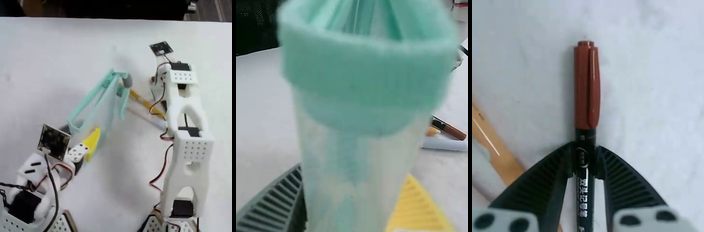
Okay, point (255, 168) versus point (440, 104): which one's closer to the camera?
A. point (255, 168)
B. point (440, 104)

A

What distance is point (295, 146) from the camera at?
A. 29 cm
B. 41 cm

A

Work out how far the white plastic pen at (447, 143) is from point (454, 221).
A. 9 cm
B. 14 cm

A

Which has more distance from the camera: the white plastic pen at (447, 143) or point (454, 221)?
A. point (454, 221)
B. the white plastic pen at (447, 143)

B

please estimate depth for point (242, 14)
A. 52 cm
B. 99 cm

A

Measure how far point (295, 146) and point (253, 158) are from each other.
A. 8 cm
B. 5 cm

B

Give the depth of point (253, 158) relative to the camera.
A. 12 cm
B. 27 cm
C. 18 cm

B

